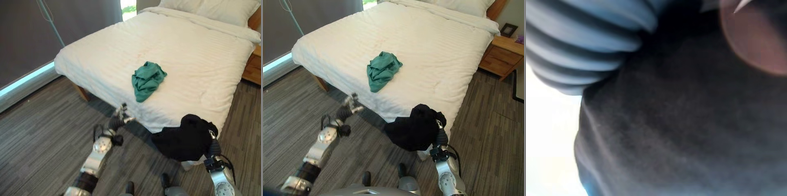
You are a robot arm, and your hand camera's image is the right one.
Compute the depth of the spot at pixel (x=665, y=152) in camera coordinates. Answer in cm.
9.9
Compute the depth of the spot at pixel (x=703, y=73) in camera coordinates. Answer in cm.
9.4
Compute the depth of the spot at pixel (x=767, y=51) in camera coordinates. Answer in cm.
8.7
